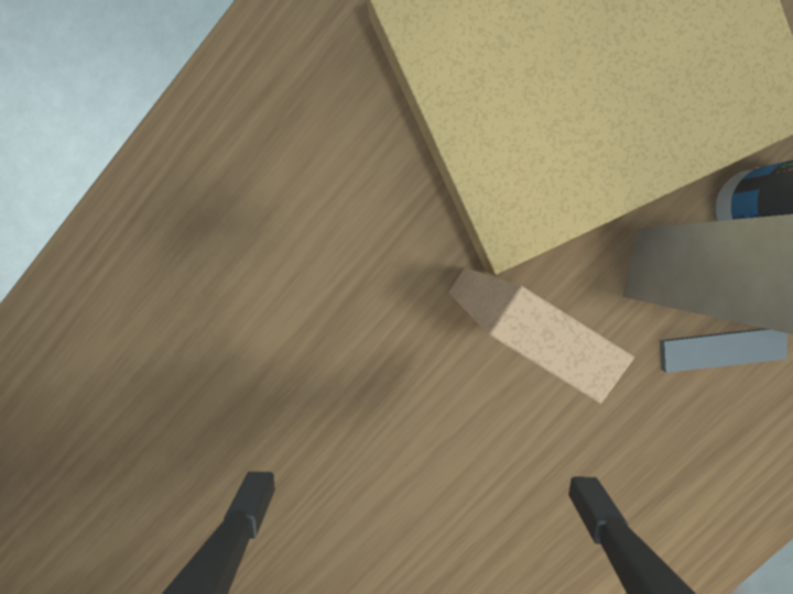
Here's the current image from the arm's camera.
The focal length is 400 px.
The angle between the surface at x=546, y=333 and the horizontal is 0 degrees.
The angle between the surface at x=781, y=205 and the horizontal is 90 degrees.
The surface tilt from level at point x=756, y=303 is 90 degrees.
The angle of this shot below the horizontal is 83 degrees.
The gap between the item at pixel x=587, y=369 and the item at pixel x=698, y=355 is 12.1 centimeters.
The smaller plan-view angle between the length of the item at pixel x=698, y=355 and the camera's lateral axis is 7 degrees.
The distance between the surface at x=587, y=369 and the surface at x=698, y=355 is 23.4 centimeters.
